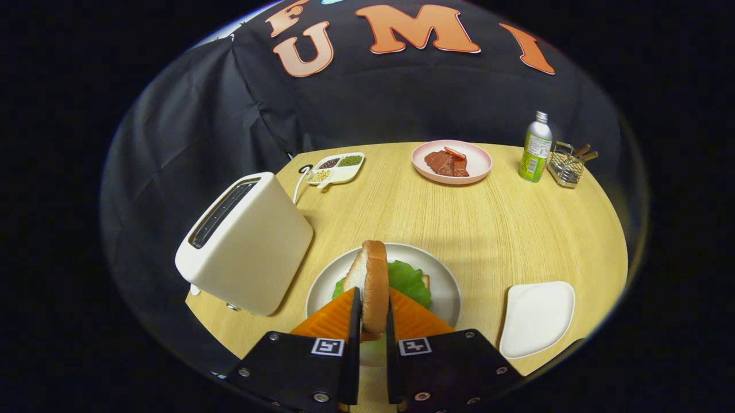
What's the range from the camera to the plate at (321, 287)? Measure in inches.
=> roughly 9.4 inches
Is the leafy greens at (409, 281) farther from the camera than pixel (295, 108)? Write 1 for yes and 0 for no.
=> 0
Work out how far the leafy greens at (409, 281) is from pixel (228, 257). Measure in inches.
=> roughly 8.5 inches
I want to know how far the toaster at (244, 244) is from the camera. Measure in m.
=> roughly 0.189 metres
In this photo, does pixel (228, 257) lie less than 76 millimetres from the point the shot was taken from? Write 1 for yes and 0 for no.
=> 0
